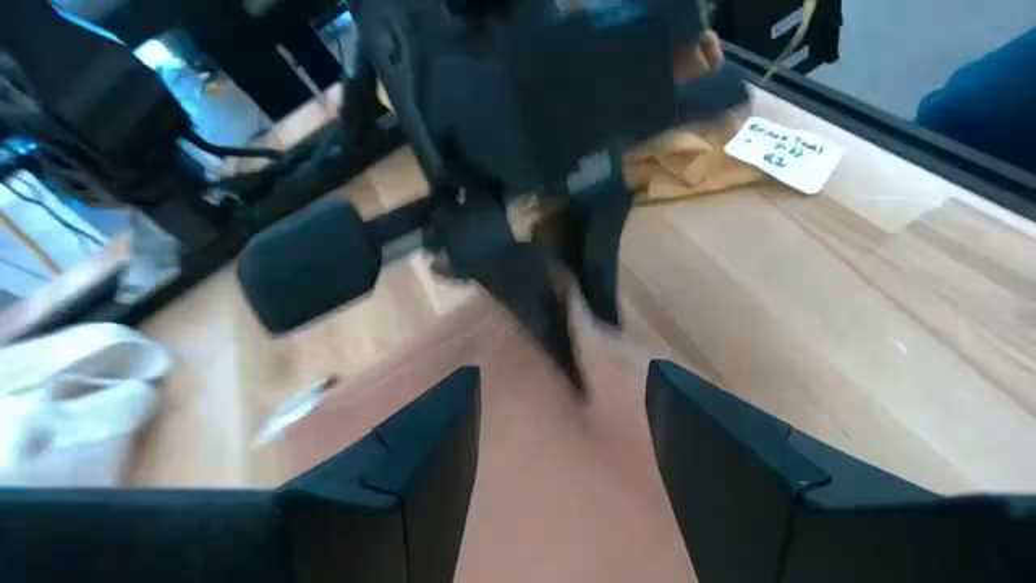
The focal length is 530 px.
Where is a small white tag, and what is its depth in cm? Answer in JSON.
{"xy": [793, 154], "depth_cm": 26.1}
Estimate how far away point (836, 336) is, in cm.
21.0
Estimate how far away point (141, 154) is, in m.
0.352
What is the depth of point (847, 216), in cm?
23.8
